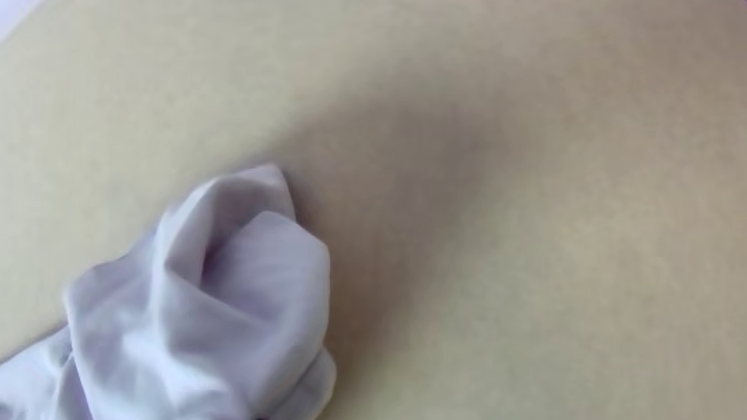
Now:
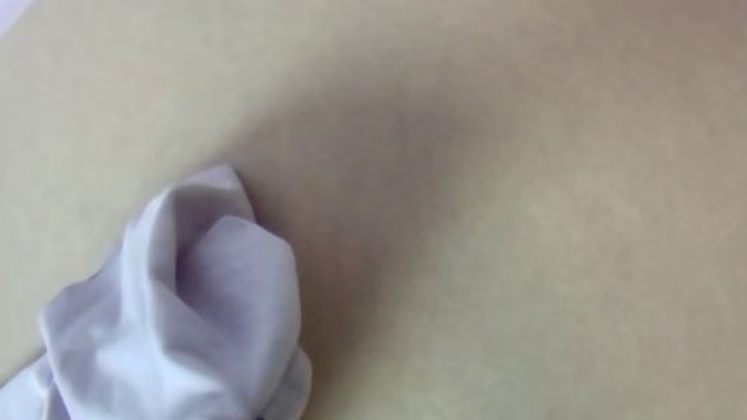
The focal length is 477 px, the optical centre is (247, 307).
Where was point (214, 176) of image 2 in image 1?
[261, 172]
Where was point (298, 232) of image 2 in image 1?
[337, 237]
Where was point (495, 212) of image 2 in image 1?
[532, 243]
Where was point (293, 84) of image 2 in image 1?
[347, 91]
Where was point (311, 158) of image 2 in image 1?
[358, 166]
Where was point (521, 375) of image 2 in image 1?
[539, 403]
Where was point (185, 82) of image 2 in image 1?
[235, 72]
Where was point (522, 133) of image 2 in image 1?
[567, 170]
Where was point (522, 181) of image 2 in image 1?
[562, 217]
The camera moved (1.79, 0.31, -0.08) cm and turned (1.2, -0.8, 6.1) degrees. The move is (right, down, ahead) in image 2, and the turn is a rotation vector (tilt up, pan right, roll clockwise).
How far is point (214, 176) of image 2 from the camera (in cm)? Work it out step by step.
Match in image 1: (261, 172)
Lens distortion: small
Without the rotation = (261, 172) rotated by (-1.2, 0.8, -6.1) degrees = (254, 182)
Parallax in x = 254 − 214 = 40 px
Pixels from centre = 254 − 247 = 7 px
Depth = (focal length × move right − pixels from centre × move ahead) / parallax = (477 × 1.79 − 7 × (-0.08)) / 40 = (853.83 − (-0.56)) / 40 = 854.39 / 40 = 21.4 cm
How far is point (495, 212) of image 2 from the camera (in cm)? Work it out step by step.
Match in image 1: (532, 243)
Lens distortion: too large to triangulate
Depth ≈ 17.3 cm
